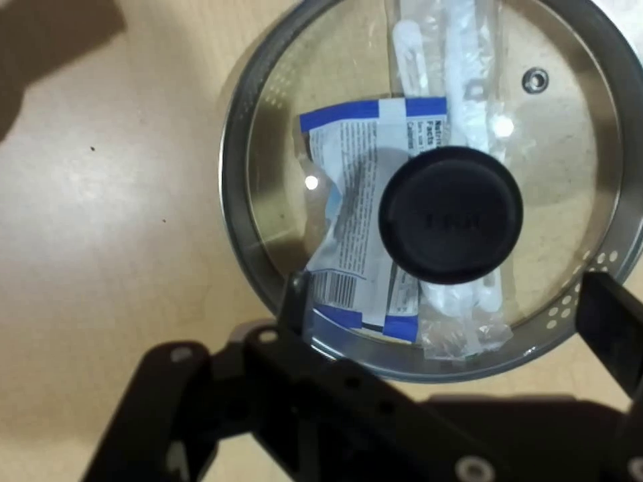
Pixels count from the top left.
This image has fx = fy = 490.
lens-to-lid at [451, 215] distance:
18 centimetres.
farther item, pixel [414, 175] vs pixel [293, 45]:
Pixel [293, 45].
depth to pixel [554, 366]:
28 centimetres.
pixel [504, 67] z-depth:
24 centimetres.
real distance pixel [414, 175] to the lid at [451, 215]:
2 centimetres.
